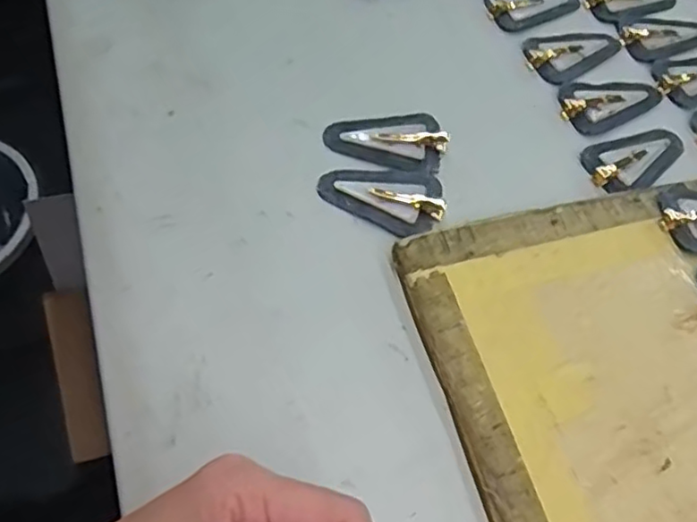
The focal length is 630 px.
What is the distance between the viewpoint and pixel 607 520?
0.26 m

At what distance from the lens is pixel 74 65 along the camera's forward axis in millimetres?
391

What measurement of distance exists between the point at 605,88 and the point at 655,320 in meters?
0.17

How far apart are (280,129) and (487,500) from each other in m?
0.23

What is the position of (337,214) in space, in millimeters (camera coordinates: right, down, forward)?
(-5, -25, 344)

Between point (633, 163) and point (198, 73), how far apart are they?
267mm

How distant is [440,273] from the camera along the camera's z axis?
1.031 ft

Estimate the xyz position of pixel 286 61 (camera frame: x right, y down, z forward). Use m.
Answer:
(-0.038, -0.126, 0.403)

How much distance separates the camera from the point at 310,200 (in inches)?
13.72

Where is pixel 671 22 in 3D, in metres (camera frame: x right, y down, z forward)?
(0.229, -0.169, 0.425)

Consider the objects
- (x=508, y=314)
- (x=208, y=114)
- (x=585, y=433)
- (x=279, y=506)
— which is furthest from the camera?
(x=208, y=114)

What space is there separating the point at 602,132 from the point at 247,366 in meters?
0.25

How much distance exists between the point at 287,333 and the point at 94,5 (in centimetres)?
25.7

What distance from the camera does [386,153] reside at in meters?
0.36

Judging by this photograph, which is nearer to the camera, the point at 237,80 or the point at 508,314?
the point at 508,314

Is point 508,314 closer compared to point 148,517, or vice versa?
point 148,517

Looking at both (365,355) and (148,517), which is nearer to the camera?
(148,517)

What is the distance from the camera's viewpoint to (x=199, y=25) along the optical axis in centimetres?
40.4

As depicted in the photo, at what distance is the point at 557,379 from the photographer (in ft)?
0.94

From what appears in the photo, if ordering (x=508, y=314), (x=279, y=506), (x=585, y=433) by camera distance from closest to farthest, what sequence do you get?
(x=279, y=506)
(x=585, y=433)
(x=508, y=314)

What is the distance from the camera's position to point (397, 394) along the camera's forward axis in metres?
0.29

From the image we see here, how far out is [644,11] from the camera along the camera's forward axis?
0.43 meters

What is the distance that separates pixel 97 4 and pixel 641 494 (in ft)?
1.37
